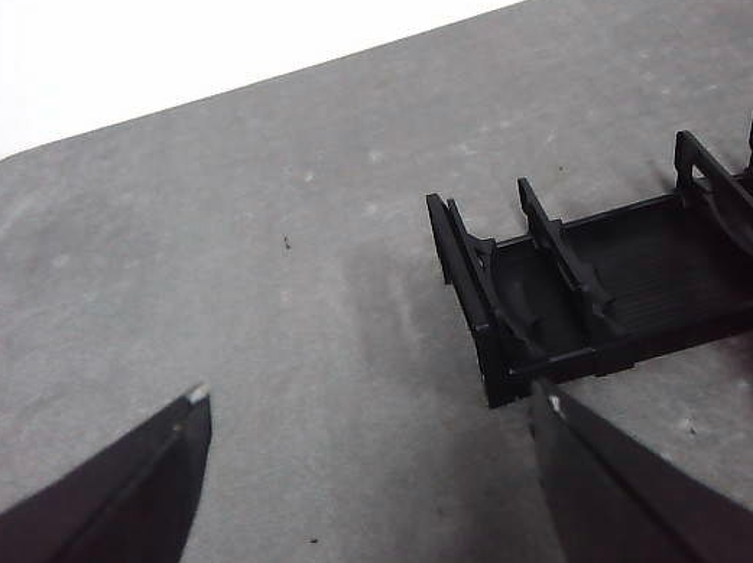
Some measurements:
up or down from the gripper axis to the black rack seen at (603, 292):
Down.
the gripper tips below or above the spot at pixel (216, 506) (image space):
Above.
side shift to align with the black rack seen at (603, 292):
15.0 centimetres to the right.
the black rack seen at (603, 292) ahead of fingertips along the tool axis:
28.6 centimetres.
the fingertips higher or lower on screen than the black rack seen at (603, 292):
Lower.
